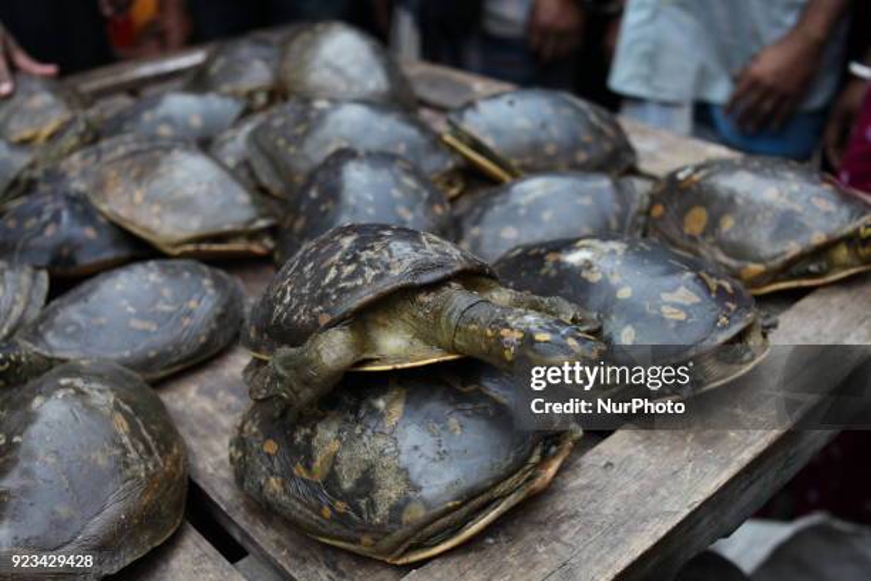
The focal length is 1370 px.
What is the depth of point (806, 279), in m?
1.12
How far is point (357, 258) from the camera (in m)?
0.91
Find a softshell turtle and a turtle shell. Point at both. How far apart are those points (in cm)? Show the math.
Softshell turtle: pixel (397, 315), depth ≈ 89.6 cm
Turtle shell: pixel (396, 462), depth ≈ 88.0 cm
Difference across the image ≈ 9.4 cm
Depth difference = 89.6 - 88.0 = 1.6 cm
Total distance = √(difference across the image² + depth difference²) = √(9.4² + 1.6²) = 9.5 cm
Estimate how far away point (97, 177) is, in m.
1.25
